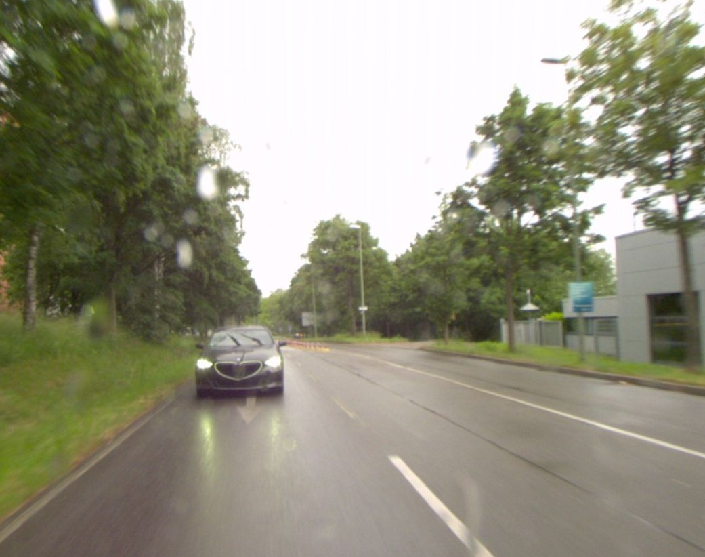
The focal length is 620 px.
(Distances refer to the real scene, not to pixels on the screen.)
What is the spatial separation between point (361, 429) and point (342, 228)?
4347cm

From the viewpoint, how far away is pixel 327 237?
52173 mm

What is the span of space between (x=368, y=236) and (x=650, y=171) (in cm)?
3912

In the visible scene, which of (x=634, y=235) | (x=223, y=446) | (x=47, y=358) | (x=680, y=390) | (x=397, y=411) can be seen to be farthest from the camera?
(x=634, y=235)

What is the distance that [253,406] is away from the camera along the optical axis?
1200 cm

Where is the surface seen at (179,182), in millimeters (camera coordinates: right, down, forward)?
(-6270, -3362, 21507)

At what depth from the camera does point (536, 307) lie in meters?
46.8

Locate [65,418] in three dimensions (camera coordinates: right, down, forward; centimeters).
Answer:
(-499, 240, 993)

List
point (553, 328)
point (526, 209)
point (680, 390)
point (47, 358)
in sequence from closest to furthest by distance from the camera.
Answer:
point (680, 390)
point (47, 358)
point (526, 209)
point (553, 328)

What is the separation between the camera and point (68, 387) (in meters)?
13.6

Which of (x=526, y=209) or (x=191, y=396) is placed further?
(x=526, y=209)

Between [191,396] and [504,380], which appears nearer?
[191,396]

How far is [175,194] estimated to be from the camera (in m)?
22.2

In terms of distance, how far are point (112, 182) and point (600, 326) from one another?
86.8 feet

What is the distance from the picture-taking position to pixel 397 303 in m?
66.1

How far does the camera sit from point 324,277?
54.3m

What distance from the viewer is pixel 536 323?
40.6 m

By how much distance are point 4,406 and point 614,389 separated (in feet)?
40.4

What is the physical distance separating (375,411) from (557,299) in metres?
39.6

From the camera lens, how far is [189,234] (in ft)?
77.4

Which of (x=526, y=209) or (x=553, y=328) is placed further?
(x=553, y=328)

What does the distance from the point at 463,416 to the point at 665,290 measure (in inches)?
763

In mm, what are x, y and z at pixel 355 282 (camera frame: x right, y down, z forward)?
(-131, 394, 53278)
